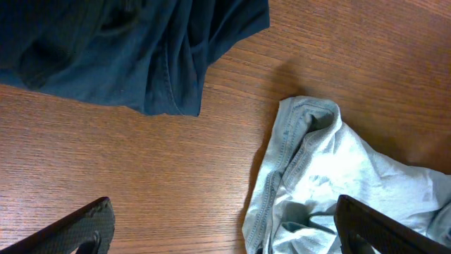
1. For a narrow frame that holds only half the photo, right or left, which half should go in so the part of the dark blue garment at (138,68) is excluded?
right
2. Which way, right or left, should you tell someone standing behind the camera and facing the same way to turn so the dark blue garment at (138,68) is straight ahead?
left
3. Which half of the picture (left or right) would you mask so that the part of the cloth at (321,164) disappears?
right
